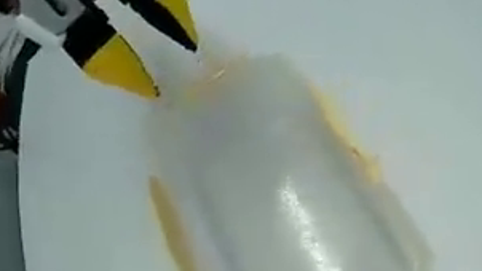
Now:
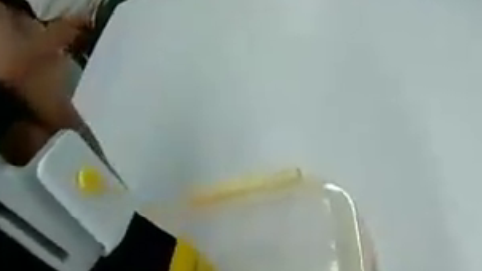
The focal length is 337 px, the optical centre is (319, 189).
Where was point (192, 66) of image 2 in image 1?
hidden
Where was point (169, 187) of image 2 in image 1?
[141, 155]
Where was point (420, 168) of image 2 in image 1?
[332, 58]
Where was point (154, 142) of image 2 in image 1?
[113, 133]
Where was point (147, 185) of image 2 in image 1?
[120, 165]
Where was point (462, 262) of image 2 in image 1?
[391, 103]
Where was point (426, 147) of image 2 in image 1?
[332, 45]
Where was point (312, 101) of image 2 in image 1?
[233, 49]
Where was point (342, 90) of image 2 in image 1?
[253, 34]
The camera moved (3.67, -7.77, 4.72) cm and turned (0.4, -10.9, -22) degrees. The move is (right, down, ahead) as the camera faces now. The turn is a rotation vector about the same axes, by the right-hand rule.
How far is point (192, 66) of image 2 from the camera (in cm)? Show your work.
Same point in image 1: hidden, so can't triangulate
Depth: about 32.6 cm
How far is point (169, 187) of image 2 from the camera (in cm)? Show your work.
Same point in image 1: (141, 155)
Lens distortion: too large to triangulate
Depth: about 26.1 cm
